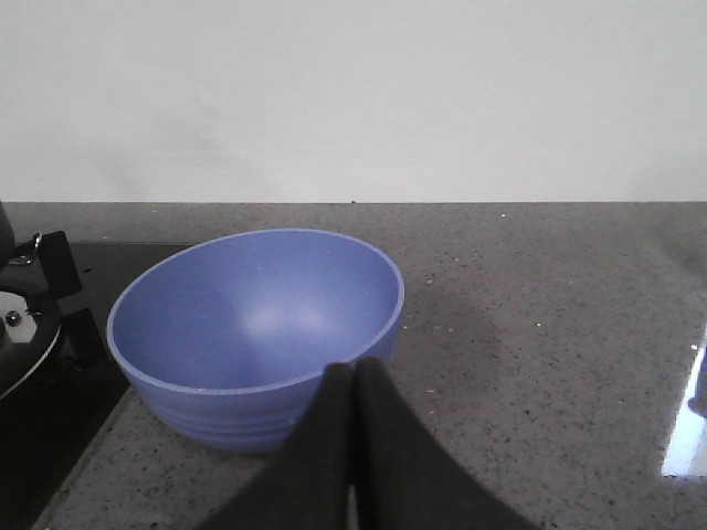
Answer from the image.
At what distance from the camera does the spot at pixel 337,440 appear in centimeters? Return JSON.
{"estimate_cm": 8.2}

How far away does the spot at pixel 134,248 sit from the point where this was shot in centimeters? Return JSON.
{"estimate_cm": 47.9}

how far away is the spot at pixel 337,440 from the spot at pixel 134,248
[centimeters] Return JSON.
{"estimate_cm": 44.3}

